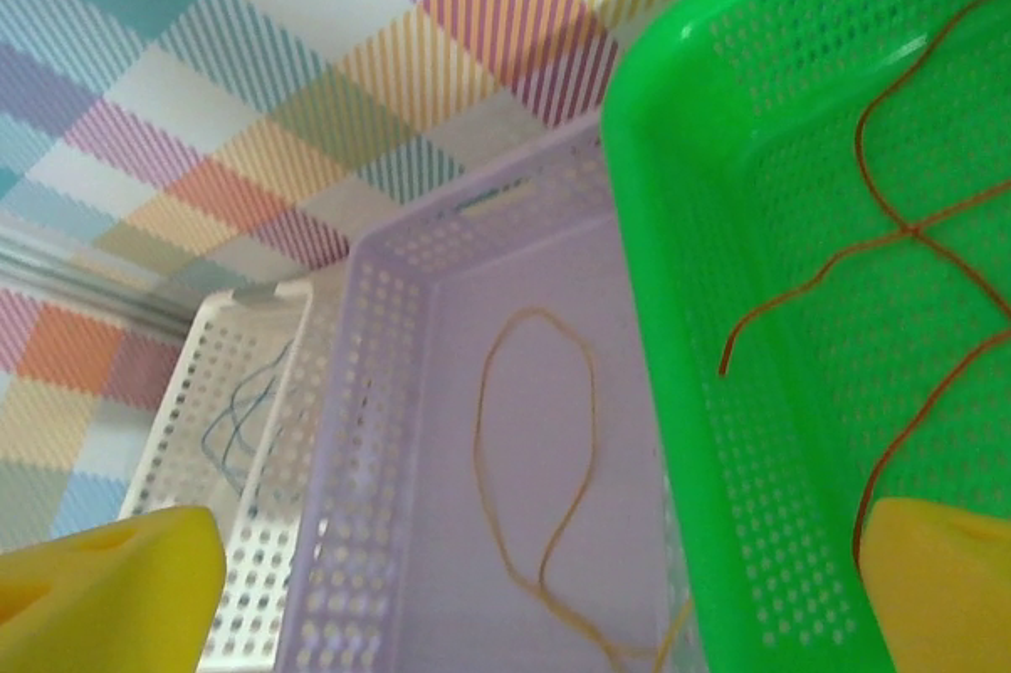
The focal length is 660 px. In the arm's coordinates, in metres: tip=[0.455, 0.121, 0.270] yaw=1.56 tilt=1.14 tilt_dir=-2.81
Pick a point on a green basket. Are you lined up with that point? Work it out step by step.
Green basket: pixel (736, 101)
Spot straight below the gripper: (915, 645)
Error right in the image ≈ -0.006 m
Error up in the image ≈ 0.280 m
Image right, in the arm's axes = (cos(yaw), sin(yaw)) = (cos(1.56), sin(1.56)) = (0.011, 1.000)
Image up, in the arm's axes = (-sin(yaw), cos(yaw)) = (-1.000, 0.011)
Move = error right * image right + error up * image up = -0.006 * (0.011, 1.000) + 0.280 * (-1.000, 0.011) = (-0.280, -0.003) m
Target = tip + move = (0.455, 0.121) + (-0.280, -0.003) = (0.175, 0.118) m
Length of the move = sqrt((-0.280)^2 + (-0.003)^2) = 0.280 m
Lined up (within 0.02 m)? 0.280 >= 0.02, so no
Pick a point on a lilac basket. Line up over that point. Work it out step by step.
Lilac basket: pixel (405, 601)
Spot straight below the gripper: (915, 645)
Error right in the image ≈ -0.302 m
Error up in the image ≈ 0.042 m
Image right, in the arm's axes = (cos(yaw), sin(yaw)) = (cos(1.56), sin(1.56)) = (0.011, 1.000)
Image up, in the arm's axes = (-sin(yaw), cos(yaw)) = (-1.000, 0.011)
Move = error right * image right + error up * image up = -0.302 * (0.011, 1.000) + 0.042 * (-1.000, 0.011) = (-0.045, -0.302) m
Target = tip + move = (0.455, 0.121) + (-0.045, -0.302) = (0.410, -0.181) m
Length of the move = sqrt((-0.045)^2 + (-0.302)^2) = 0.305 m
Lined up to begin with (within 0.02 m)? 0.305 >= 0.02, so no
